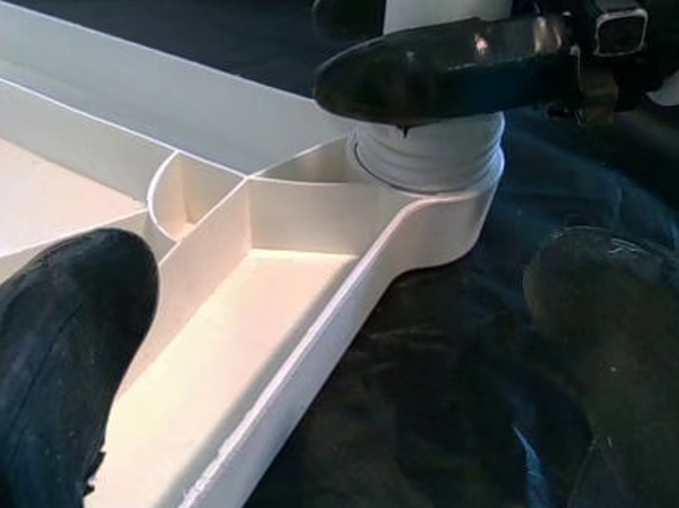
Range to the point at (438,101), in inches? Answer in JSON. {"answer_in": 7.1}
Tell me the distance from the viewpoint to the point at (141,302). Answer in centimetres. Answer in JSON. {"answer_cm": 9.4}
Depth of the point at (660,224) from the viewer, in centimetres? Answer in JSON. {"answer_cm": 25.9}
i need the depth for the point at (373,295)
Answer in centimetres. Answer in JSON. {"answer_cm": 21.9}
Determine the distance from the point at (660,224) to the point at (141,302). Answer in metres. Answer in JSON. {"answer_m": 0.225}
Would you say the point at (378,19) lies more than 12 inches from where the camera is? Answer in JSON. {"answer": false}
